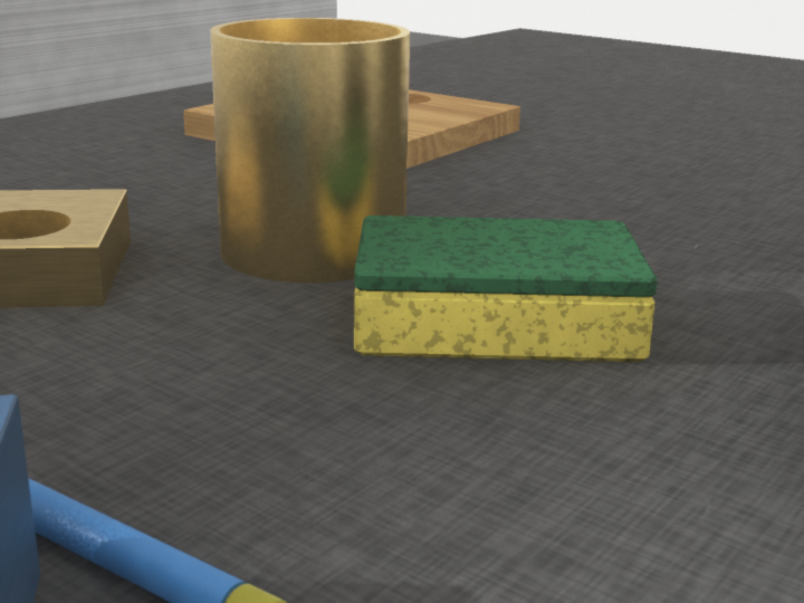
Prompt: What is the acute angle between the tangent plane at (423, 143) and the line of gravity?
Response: approximately 1°

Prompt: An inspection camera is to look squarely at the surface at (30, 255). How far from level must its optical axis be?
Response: approximately 0°

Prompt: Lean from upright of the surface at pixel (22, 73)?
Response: approximately 0°

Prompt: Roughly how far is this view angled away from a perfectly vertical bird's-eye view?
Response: approximately 68°

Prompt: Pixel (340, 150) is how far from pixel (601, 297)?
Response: approximately 103 millimetres

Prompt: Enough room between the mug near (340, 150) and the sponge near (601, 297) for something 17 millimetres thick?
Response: no

